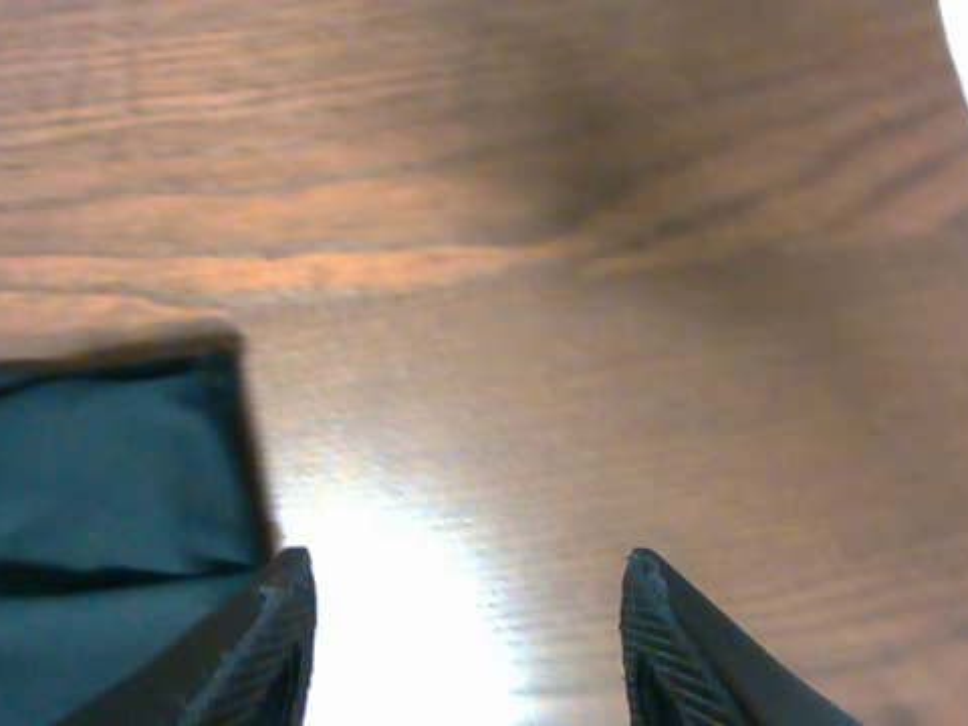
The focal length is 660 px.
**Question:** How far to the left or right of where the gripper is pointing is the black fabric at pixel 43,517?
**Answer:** 16.5 centimeters left

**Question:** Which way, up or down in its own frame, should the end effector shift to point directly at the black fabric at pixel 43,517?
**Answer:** Down

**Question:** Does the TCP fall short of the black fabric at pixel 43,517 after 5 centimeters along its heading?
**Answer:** Yes

